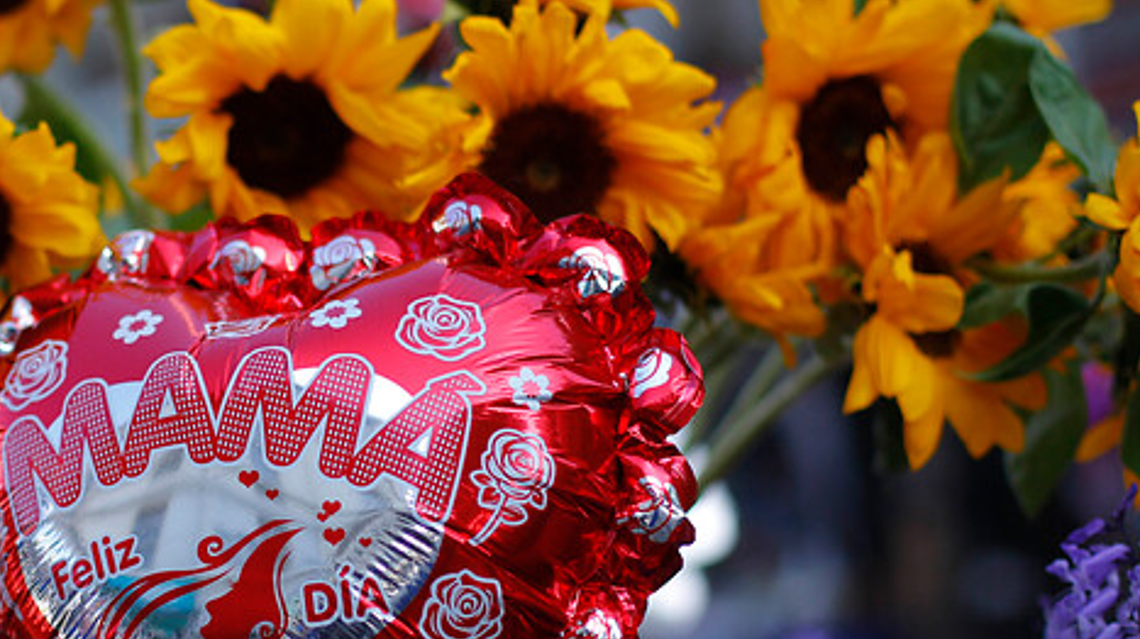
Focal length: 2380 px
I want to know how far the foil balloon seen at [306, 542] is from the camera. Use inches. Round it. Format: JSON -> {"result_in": 29}
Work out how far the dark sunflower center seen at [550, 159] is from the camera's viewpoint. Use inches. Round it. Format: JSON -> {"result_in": 32}
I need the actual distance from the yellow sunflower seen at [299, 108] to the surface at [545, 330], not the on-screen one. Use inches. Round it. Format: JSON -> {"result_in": 6}
